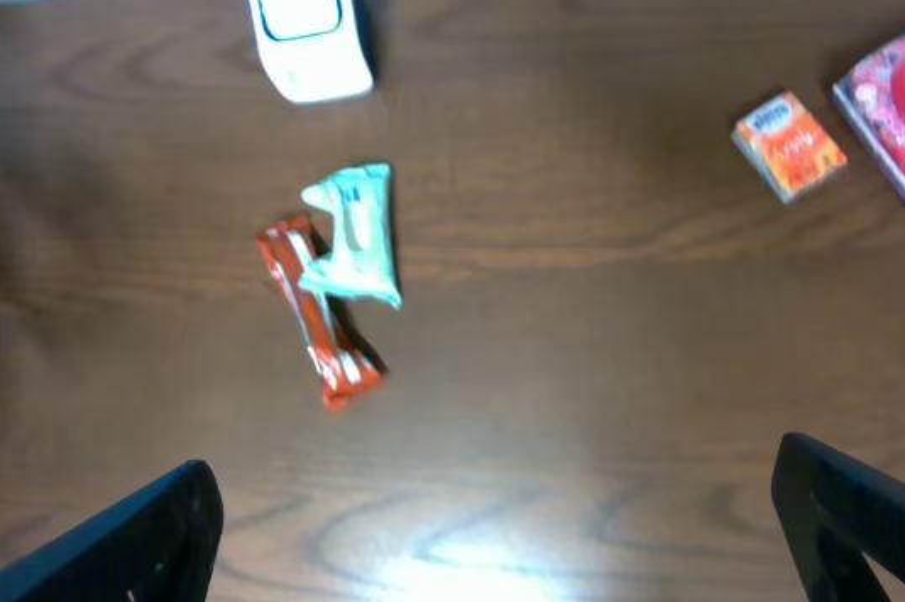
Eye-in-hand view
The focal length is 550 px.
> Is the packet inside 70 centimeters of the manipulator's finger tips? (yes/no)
yes
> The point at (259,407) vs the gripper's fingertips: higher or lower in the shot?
higher
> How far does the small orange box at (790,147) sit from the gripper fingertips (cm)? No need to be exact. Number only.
45
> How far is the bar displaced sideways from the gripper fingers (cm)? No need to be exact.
left 13
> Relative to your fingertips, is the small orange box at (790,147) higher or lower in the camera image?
higher
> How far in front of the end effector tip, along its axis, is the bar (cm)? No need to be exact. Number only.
33
